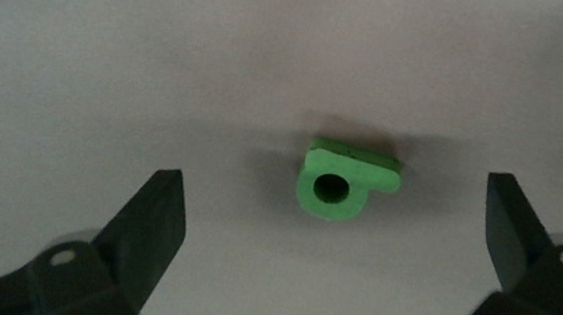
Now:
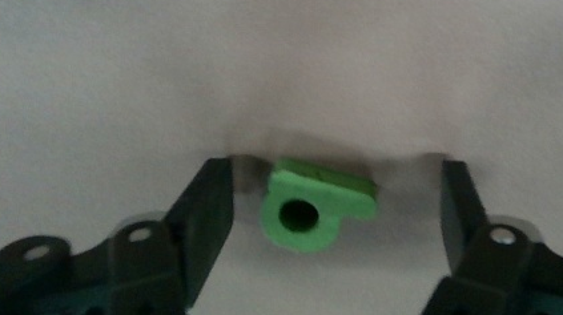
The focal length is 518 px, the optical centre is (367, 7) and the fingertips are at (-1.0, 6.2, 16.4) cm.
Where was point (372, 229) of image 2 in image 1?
[395, 200]
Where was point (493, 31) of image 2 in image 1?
[507, 27]
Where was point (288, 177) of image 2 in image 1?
[322, 154]
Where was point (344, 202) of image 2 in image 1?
[371, 177]
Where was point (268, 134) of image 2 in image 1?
[301, 115]
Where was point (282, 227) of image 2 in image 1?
[316, 198]
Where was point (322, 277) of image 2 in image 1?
[348, 242]
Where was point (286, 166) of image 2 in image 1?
[321, 145]
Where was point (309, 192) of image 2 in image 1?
[341, 168]
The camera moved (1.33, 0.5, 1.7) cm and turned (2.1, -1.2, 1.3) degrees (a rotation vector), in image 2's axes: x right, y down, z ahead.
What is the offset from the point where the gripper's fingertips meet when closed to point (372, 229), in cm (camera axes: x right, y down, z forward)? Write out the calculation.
In image 1: (395, 200)
Lens distortion: small
Corrected for the turn = (395, 200) rotated by (-2.1, 1.2, -1.3) degrees = (411, 221)
Parallax in x = 411 - 372 = 39 px
Pixels from centre = 411 - 367 = 44 px
Depth = (focal length * move right - pixels from centre * move ahead) / parallax = (518 * 1.33 - 44 * 1.7) / 39 = (688.94 - 74.8) / 39 = 614.14 / 39 = 15.7 cm
Right of the camera = (x - centre x) * depth / focal length = (372 - 367) * 15.7 / 518 = 0.2 cm
Down from the camera = (y - centre y) * depth / focal length = (229 - 7) * 15.7 / 518 = 6.7 cm
From the fingertips = (right, down, depth) - fingertips = (0.2, 6.7, 15.7) - (-1.0, 6.2, 16.4) = (1.2, 0.5, -0.7) cm
Would the fingertips close on that exact spot? yes
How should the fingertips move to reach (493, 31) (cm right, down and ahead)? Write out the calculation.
In image 1: (507, 27)
Lens distortion: small
Corrected for the turn = (507, 27) rotated by (-2.1, 1.2, -1.3) degrees = (520, 43)
Parallax in x = 520 - 493 = 27 px
Pixels from centre = 520 - 367 = 153 px
Depth = (focal length * move right - pixels from centre * move ahead) / parallax = (518 * 1.33 - 153 * 1.7) / 27 = (688.94 - 260.1) / 27 = 428.84 / 27 = 15.9 cm
Right of the camera = (x - centre x) * depth / focal length = (493 - 367) * 15.9 / 518 = 3.9 cm
Down from the camera = (y - centre y) * depth / focal length = (31 - 7) * 15.9 / 518 = 0.7 cm
From the fingertips = (right, down, depth) - fingertips = (3.9, 0.7, 15.9) - (-1.0, 6.2, 16.4) = (4.9, -5.5, -0.5) cm
Would the fingertips close on that exact spot? no
